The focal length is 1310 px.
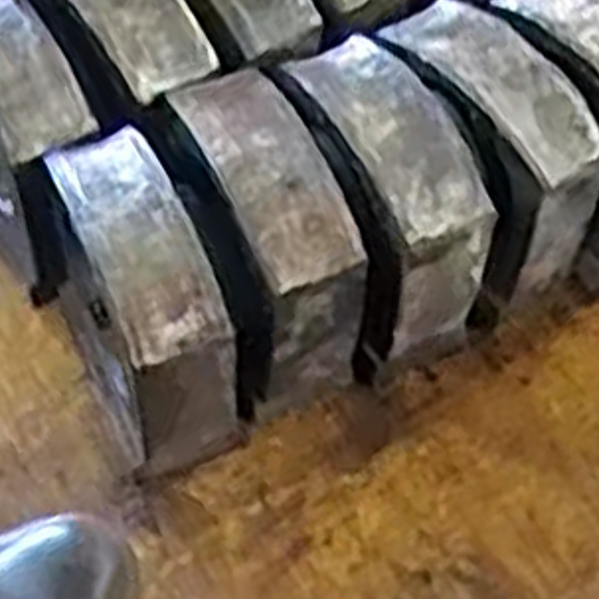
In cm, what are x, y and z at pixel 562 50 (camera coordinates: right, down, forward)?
(16.3, -15.4, 80.7)

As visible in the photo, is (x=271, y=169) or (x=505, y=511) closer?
(x=271, y=169)

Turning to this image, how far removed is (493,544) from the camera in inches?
32.51

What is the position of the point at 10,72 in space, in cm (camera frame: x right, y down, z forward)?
(-17.5, -13.8, 78.4)

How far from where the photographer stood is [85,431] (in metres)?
0.853

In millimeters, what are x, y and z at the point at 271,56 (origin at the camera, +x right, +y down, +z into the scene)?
(-17, -153, 819)

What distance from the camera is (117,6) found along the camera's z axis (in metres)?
0.813

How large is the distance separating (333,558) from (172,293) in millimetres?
216

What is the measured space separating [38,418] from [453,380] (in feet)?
0.903

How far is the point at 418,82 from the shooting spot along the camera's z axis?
31.05 inches

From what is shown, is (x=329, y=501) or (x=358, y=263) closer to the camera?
(x=358, y=263)

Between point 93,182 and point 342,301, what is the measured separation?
16.0 centimetres

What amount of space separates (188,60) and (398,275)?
7.37 inches

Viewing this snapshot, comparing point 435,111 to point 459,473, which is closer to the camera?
point 435,111

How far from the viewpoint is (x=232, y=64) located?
805 millimetres

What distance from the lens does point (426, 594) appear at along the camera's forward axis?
2.650 feet

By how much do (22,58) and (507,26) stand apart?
0.301m

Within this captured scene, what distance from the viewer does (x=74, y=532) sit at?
0.771 m

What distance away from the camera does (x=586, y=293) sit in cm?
92.0

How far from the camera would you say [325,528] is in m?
0.828

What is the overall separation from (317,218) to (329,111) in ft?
0.251
